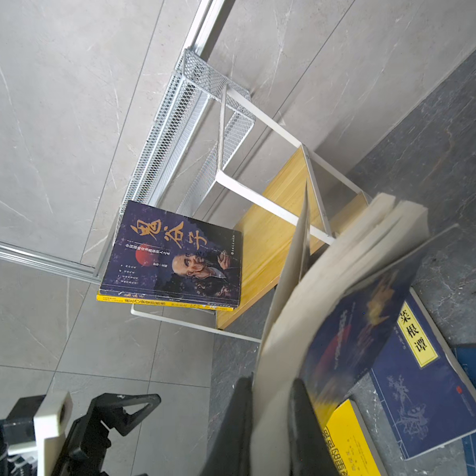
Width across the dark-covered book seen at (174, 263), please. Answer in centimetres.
21.2
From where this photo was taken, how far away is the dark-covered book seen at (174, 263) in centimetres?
45.2
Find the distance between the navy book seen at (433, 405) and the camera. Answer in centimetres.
34.5
